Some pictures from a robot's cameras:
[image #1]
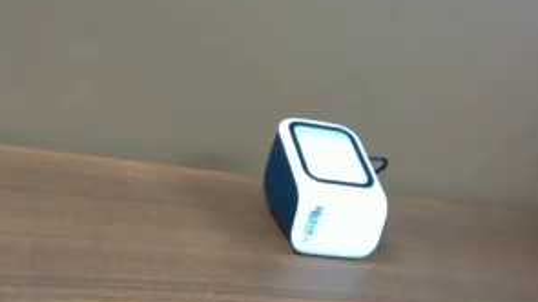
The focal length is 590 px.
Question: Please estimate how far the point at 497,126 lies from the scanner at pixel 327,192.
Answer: around 34.3 cm

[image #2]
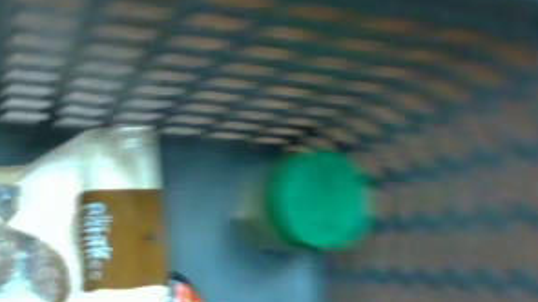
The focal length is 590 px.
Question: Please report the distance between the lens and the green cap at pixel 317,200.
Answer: around 38.8 cm

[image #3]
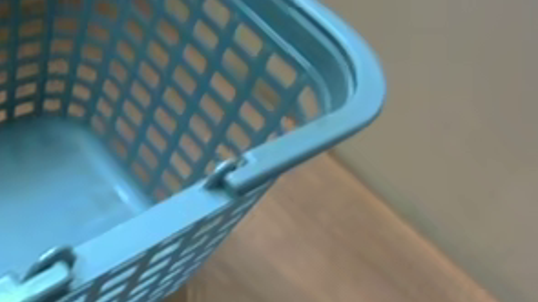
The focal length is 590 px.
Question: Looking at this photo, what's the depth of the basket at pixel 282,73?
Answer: around 43.2 cm

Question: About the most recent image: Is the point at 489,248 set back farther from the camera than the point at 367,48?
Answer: yep

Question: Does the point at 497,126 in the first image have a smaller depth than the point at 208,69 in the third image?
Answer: nope

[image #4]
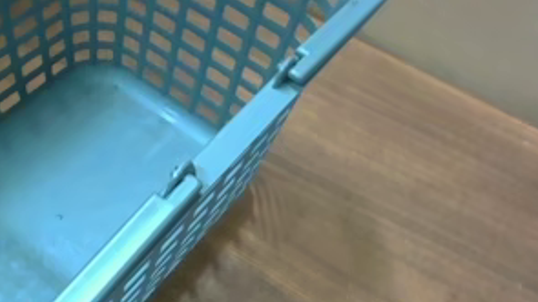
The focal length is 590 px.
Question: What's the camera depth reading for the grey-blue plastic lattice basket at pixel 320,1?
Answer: around 47.2 cm

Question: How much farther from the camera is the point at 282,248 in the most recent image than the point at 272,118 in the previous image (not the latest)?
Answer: 14.8 cm

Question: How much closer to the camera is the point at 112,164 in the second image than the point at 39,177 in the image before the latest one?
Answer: 13.9 cm

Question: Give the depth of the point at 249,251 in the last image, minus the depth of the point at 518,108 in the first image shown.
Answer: -19.8 cm

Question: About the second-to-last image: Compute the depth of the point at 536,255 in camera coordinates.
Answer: around 69.3 cm

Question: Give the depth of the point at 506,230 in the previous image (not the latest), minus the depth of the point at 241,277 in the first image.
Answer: 22.9 cm

